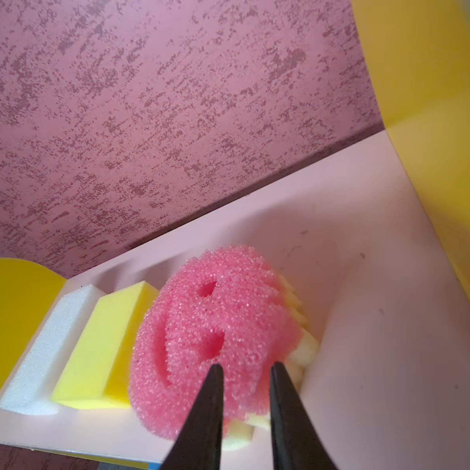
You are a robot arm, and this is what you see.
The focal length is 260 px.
- Q: in the end effector's frame, how should the end effector translate to align with the yellow sponge @ (94, 380)?
- 10.4 cm to the left; 8.9 cm down
- how far ahead of the gripper tips is the yellow sponge @ (94, 380) along its axis
- 6.2 cm
- the 3d offset from hand to the white sponge @ (26, 398) in hand frame
- 18.5 cm to the left; 13.9 cm down; 8.3 cm forward
